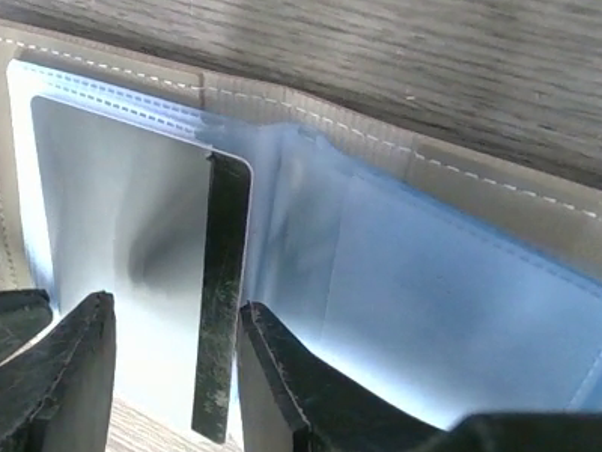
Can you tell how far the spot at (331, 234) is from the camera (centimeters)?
13.2 centimeters.
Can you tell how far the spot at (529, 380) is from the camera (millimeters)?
127 millimeters.
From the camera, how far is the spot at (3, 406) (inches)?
3.2 inches.
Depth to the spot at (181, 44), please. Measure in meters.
0.131 meters.
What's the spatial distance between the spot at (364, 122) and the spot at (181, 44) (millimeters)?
41 millimeters.
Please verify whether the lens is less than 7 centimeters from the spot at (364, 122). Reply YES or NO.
NO.
